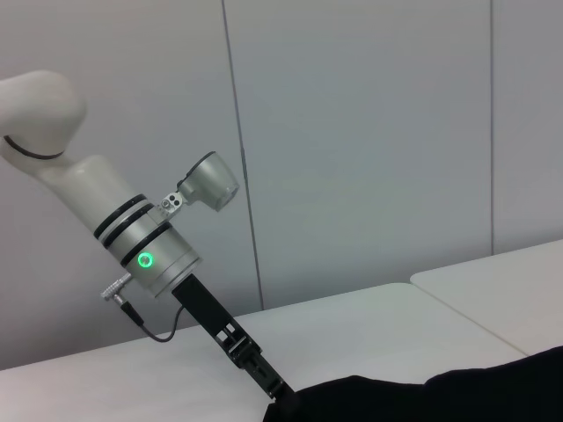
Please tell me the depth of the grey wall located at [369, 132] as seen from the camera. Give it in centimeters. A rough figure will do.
Approximately 79 centimeters.
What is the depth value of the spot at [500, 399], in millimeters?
Approximately 493 millimeters.
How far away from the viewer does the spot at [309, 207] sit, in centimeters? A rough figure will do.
Approximately 81 centimeters.
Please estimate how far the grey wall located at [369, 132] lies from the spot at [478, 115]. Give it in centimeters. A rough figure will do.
Approximately 18 centimeters.
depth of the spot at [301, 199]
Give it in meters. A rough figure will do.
Approximately 0.80 meters.
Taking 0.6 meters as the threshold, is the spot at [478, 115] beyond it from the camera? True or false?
True.
